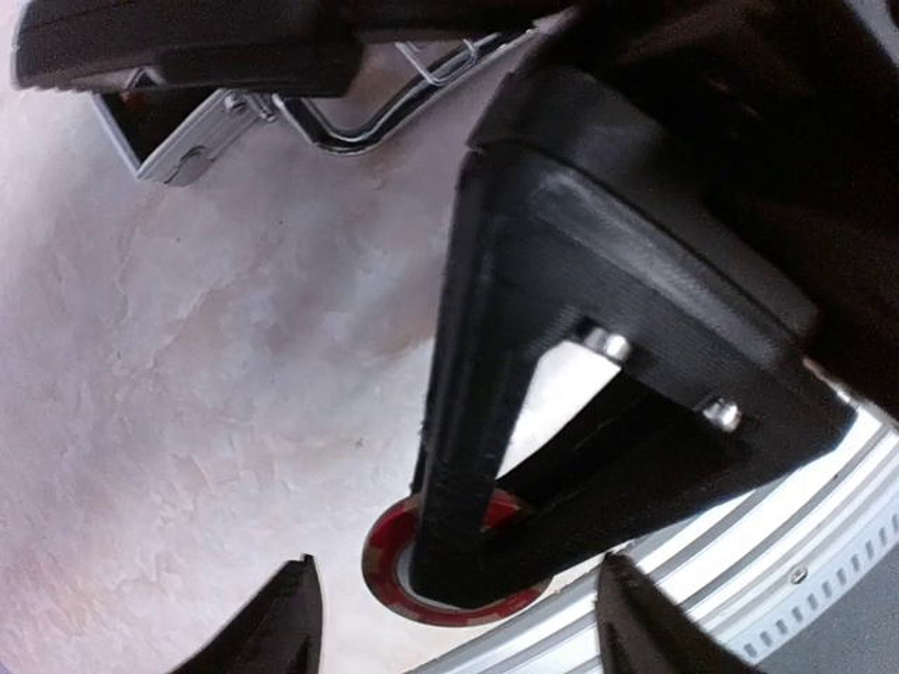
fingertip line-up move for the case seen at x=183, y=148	0.09 m left; 0.08 m up
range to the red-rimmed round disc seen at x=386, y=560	0.09 m
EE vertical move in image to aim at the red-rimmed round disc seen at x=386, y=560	up
